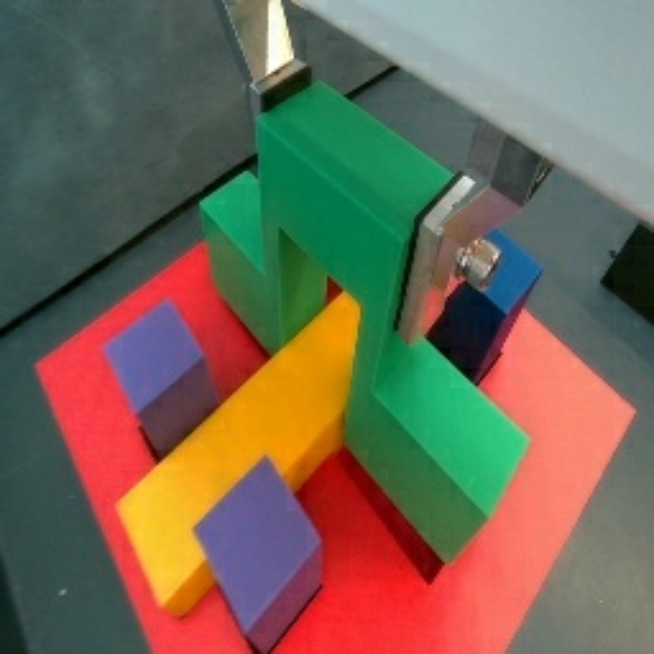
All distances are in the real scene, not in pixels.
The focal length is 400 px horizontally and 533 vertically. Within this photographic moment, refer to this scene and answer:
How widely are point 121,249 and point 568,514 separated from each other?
33.8 cm

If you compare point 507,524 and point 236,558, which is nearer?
point 236,558

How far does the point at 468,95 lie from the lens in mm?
67

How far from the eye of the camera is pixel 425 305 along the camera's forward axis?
121 mm

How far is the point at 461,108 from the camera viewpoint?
425mm

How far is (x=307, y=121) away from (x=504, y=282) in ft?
0.33

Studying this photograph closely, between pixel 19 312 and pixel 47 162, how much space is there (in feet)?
0.28

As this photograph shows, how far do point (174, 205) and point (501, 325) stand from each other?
0.28 m

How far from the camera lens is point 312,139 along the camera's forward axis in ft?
0.42

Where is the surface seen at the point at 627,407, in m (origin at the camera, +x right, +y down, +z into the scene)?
(0.164, 0.031, 0.210)

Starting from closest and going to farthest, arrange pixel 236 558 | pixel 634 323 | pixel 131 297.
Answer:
1. pixel 236 558
2. pixel 131 297
3. pixel 634 323

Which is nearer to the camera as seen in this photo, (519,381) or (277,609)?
(277,609)

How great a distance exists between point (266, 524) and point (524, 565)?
122 mm

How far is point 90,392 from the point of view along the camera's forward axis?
0.21 metres

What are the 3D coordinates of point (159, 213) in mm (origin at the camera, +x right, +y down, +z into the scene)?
(-135, -74, 337)

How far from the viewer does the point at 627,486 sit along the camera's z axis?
0.806ft

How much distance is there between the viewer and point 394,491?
0.17 metres

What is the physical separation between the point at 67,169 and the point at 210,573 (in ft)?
0.86

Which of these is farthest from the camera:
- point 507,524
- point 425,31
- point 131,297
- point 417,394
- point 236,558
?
point 131,297

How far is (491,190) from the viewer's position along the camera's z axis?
3.68 inches

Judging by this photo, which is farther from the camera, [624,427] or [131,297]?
[131,297]

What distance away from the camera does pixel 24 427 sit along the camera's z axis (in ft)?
0.86

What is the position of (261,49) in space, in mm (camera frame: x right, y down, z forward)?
(-19, -70, 133)
